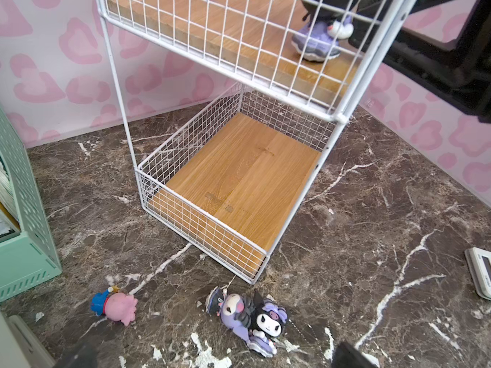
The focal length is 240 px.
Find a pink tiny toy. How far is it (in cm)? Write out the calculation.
Pixel: (114, 304)
Edge pixels: (94, 296), (135, 311)
Size in the image = sqrt((135 - 94)^2 + (311 - 296)^2) = 44 px
Real size: about 5.0 cm
Distance from the camera = focal length * real size / size in the image = 240 * 5.0 / 44 = 27.3 cm
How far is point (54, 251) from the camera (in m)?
0.328
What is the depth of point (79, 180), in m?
0.402
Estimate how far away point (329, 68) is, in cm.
14.4
